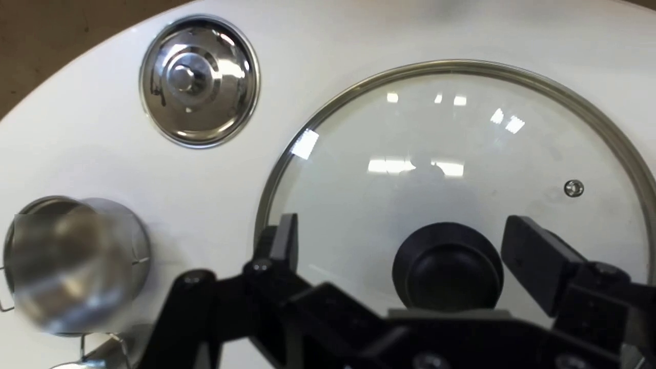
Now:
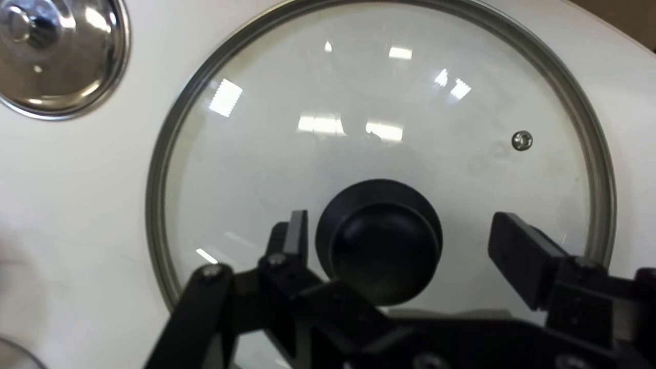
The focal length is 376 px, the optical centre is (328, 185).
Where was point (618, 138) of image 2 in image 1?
out of view
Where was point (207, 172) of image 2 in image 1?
[317, 187]
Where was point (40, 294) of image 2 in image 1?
hidden
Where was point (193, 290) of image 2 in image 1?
on the gripper
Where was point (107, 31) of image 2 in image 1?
[242, 76]
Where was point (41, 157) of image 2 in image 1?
[188, 178]
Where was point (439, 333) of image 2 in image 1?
on the gripper
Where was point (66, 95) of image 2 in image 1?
[209, 129]
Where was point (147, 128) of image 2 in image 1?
[270, 153]
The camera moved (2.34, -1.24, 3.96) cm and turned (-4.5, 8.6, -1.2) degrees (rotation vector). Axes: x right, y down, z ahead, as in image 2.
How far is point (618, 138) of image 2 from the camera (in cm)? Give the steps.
In image 1: out of view, so can't triangulate
Depth by eye ~ 20.5 cm
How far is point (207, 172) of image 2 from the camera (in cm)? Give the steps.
In image 1: (317, 187)
Lens distortion: small
Corrected for the turn = (317, 187) rotated by (4.5, -8.6, 1.2) degrees = (260, 156)
Shift in x = 260 - 207 = 53 px
Pixels from centre = 260 - 328 = -68 px
Depth = (focal length * move right - pixels from centre * move ahead) / shift = (376 * 2.34 - (-68) * 3.96) / 53 = (879.84 - (-269.28)) / 53 = 1149.12 / 53 = 21.7 cm
